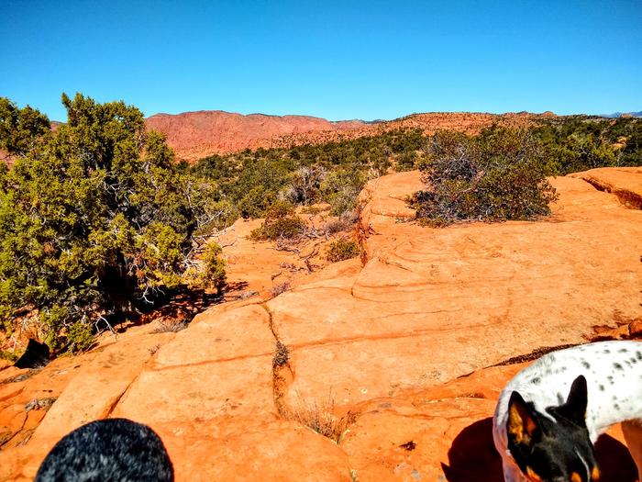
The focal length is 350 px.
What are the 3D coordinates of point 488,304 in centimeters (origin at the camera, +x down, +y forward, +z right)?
(107, 593, 282)

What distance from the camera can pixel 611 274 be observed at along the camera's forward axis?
6.36 meters

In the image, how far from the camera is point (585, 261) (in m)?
6.77

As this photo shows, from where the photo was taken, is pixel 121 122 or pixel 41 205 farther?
pixel 121 122

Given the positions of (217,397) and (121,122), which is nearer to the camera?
(217,397)

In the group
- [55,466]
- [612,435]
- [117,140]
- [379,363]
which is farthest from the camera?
[117,140]

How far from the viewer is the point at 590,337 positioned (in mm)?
5094

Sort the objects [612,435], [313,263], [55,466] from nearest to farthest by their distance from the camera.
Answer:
[55,466] < [612,435] < [313,263]

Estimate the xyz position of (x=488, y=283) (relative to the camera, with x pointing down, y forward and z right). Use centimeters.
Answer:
(78, 646, 308)

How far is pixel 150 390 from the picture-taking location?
15.0 feet

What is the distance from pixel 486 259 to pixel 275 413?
16.9 feet

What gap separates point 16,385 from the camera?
6.84m

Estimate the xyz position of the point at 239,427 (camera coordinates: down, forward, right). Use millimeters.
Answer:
(2010, 3797, -876)

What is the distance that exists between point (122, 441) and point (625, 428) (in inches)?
147

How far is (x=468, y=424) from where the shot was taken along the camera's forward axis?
12.2ft

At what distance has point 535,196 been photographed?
1014cm

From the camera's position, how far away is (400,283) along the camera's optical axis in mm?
6746

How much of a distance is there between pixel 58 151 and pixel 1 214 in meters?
2.08

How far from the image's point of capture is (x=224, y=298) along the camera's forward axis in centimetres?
1189

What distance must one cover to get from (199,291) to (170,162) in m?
4.92

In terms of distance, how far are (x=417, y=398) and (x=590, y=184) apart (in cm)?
1183

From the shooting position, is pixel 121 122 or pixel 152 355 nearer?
pixel 152 355

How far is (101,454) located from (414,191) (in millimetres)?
12931
